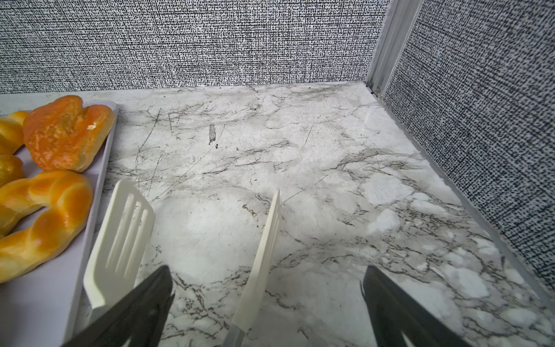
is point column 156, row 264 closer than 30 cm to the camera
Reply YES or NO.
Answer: YES
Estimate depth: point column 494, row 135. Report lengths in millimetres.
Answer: 237
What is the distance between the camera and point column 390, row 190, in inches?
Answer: 8.7
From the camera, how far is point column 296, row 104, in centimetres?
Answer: 34.6
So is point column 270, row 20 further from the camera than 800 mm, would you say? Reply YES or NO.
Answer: NO
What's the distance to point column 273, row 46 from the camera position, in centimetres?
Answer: 39.3
